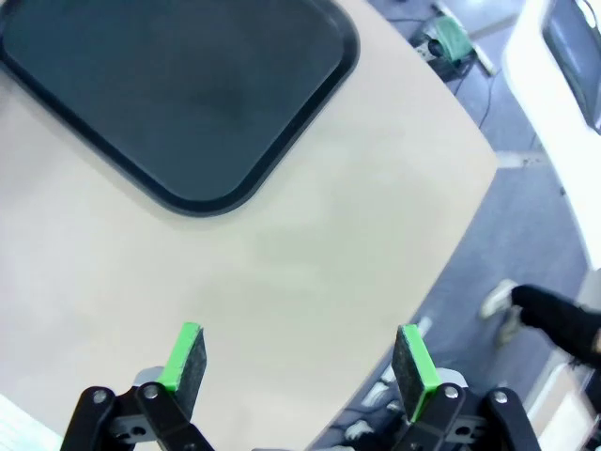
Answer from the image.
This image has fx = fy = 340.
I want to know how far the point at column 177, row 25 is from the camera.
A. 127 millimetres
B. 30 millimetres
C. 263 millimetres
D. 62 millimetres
C. 263 millimetres
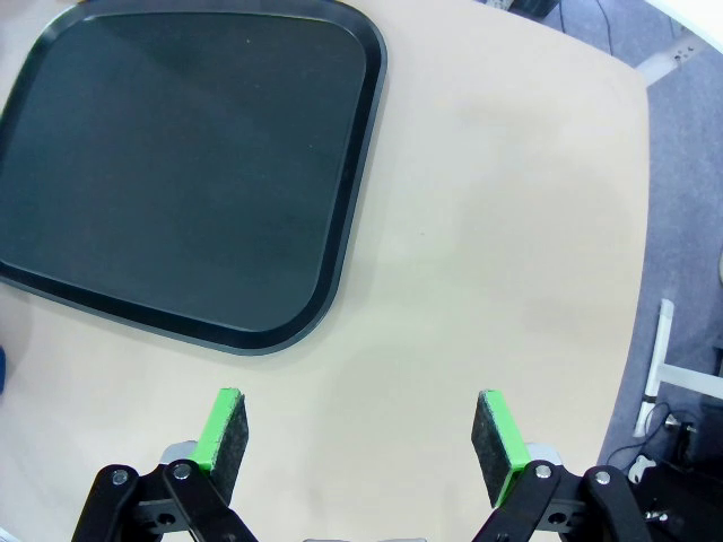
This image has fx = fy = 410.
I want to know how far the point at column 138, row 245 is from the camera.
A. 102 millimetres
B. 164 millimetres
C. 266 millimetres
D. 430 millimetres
C. 266 millimetres
